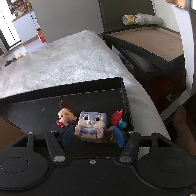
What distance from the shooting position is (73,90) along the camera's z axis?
0.227 m

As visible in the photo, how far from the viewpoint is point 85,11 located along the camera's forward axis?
3.697ft

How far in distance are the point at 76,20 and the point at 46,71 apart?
1.273 m

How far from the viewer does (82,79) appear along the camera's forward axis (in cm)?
27.4

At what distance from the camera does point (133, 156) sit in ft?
0.199

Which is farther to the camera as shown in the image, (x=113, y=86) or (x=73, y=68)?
(x=73, y=68)

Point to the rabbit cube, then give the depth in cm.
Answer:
(91,127), 13.1 cm

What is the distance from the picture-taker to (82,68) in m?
0.303

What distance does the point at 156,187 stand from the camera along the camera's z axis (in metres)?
0.034

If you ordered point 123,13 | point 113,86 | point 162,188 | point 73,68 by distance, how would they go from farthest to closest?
point 123,13 → point 73,68 → point 113,86 → point 162,188

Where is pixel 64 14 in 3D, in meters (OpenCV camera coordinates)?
(-0.402, -1.076, 1.077)

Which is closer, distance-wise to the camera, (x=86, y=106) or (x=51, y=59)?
(x=86, y=106)

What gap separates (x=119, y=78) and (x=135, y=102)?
0.177 ft

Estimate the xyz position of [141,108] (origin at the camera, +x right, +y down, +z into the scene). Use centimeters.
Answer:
(7.9, 1.8, 19.3)

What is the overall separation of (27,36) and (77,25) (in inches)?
90.24

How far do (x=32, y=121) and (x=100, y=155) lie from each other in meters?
0.160

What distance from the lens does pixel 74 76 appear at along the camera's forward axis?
0.950ft

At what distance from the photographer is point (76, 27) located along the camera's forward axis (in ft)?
4.189
